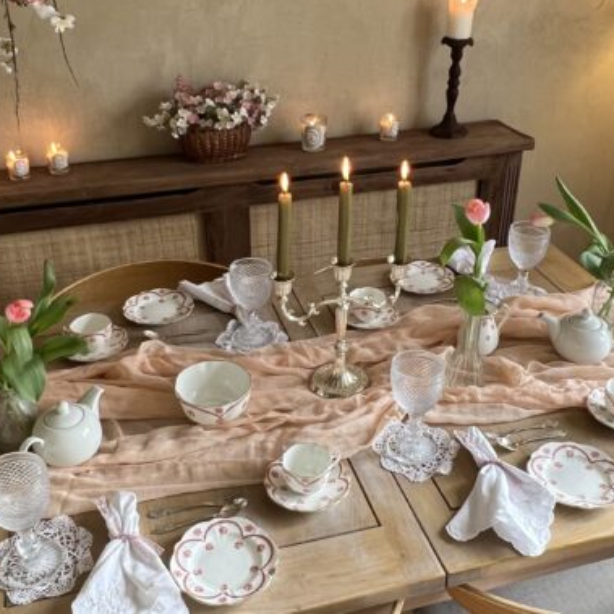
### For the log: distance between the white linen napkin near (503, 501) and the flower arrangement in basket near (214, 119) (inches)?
Approx. 52.0 in.

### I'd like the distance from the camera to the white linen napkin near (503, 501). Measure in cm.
Approx. 168.3 cm.

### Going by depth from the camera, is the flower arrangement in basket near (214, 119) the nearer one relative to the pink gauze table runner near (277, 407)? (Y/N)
N.

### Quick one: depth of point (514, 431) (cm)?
Approx. 186.3 cm.

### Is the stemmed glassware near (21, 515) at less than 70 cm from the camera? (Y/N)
N.

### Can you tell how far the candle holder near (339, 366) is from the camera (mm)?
Approx. 1951 mm.

